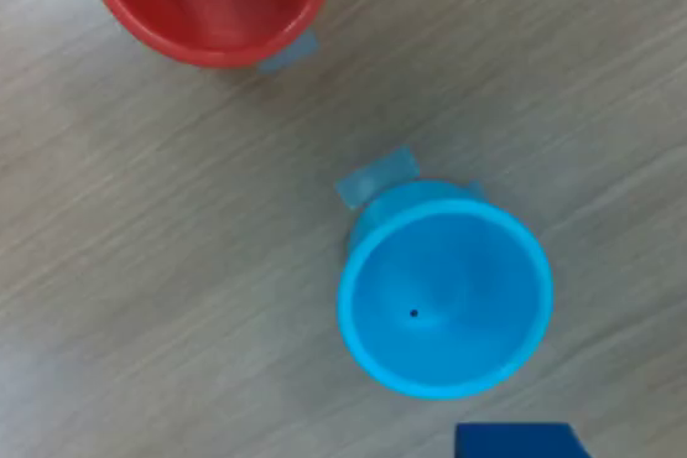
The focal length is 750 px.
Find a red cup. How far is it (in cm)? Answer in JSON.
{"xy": [206, 10], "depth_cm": 36.1}
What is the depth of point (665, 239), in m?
0.427
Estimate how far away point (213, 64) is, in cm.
30.7
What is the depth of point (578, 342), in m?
0.444
